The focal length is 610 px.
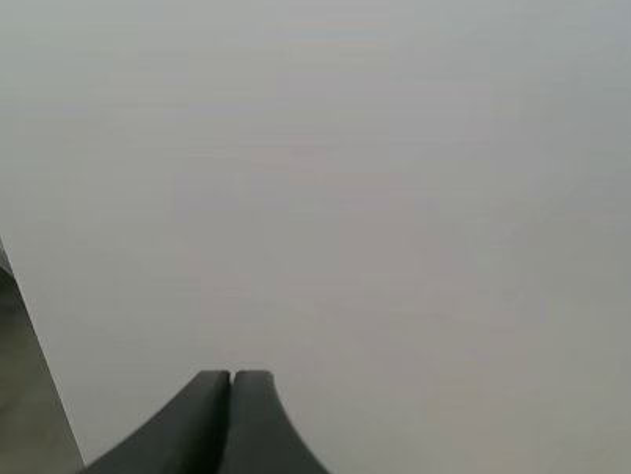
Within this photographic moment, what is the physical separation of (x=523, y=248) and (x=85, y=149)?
0.315m

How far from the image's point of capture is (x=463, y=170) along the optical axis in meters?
0.368

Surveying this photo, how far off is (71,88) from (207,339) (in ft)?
0.719

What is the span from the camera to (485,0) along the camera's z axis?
323 mm

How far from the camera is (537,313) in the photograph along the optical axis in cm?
39.7

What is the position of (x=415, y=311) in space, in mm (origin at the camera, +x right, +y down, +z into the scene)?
(69, 52, 424)

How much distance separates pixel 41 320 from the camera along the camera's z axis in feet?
1.810

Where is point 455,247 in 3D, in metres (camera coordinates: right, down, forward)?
(0.090, 0.007, 0.393)

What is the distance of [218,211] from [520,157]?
0.673 ft

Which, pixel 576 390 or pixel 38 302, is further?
pixel 38 302

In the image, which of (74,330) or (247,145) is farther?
(74,330)

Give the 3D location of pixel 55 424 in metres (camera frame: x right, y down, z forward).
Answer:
(-0.768, 0.554, 1.765)

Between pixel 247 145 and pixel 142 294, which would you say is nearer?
pixel 247 145

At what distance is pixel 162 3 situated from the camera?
1.244 ft

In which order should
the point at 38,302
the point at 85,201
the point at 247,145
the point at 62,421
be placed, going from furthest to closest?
the point at 62,421
the point at 38,302
the point at 85,201
the point at 247,145

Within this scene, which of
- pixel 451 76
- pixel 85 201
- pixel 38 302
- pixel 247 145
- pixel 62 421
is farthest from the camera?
pixel 62 421

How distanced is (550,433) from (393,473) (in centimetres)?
13.6

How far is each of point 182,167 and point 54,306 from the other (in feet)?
0.685

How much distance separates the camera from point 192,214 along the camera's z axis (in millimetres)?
444

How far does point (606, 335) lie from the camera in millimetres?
390

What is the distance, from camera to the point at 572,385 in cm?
41.5

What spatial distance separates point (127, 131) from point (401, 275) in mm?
217

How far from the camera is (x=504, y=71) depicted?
1.101 ft
